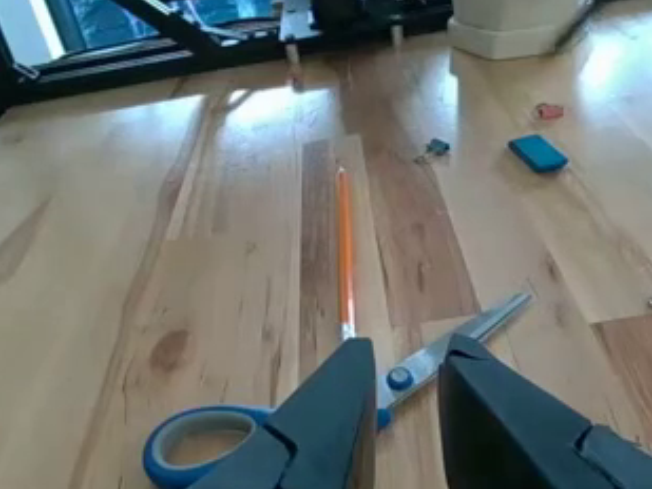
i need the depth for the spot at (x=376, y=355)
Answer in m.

Approx. 0.322 metres.

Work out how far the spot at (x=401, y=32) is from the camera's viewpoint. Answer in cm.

Approx. 72.9 centimetres.

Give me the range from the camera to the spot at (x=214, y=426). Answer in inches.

Approx. 11.6 inches.

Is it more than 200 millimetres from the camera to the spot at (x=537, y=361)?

Yes.

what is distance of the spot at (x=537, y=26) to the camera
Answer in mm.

Approx. 610 millimetres.

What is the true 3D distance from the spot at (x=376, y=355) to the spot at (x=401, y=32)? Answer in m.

Approx. 0.495 metres.

